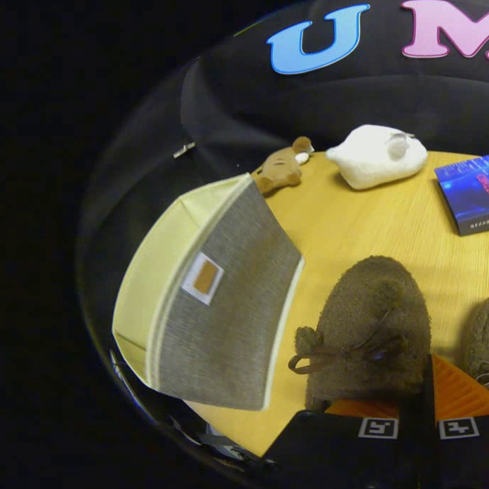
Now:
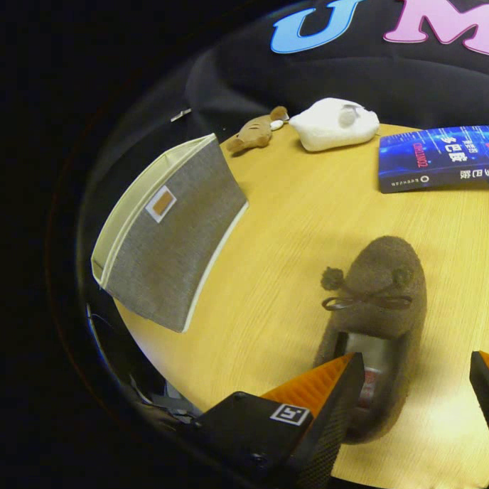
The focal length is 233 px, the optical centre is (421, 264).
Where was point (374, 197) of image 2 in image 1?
[453, 242]
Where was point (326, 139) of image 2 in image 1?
[376, 175]
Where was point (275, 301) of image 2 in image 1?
hidden
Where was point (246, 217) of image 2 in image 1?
[307, 276]
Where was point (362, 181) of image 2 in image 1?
[432, 223]
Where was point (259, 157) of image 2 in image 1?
[295, 198]
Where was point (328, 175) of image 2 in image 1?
[389, 218]
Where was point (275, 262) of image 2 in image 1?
hidden
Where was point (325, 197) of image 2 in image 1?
[397, 244]
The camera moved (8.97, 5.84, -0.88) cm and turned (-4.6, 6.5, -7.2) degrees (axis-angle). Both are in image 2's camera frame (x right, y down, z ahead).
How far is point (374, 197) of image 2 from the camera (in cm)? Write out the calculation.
Match in image 1: (453, 242)
Lens distortion: too large to triangulate
Estimated depth ≈ 35.6 cm
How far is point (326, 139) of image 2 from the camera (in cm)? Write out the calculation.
Match in image 1: (376, 175)
Lens distortion: too large to triangulate
Estimated depth ≈ 37.5 cm
